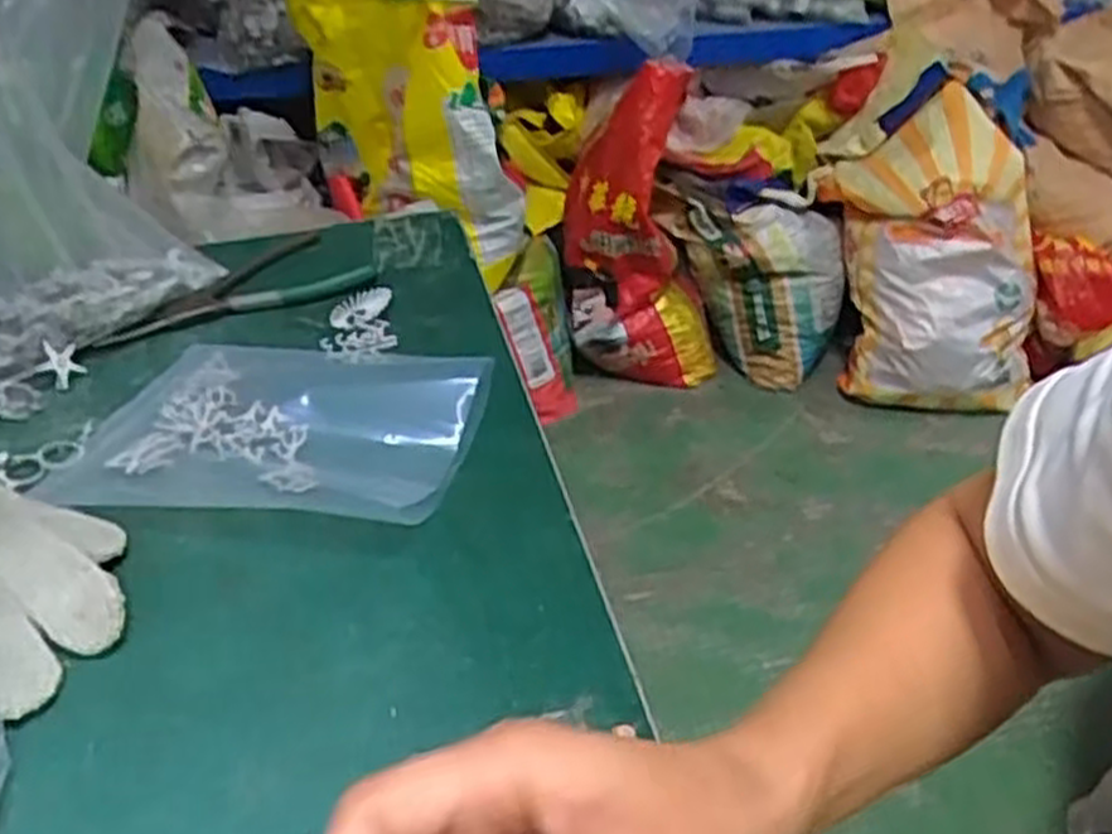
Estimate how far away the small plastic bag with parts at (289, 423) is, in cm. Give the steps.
Edge pixels: (30, 492), (491, 360)
Physical size: about 25.7 cm
Apparent size = sqrt((491 - 30)^2 + (492 - 360)^2) = 480 px
Focal length: about 980 px
Distance = focal length * physical size / apparent size = 980 * 25.7 / 480 = 52.5 cm
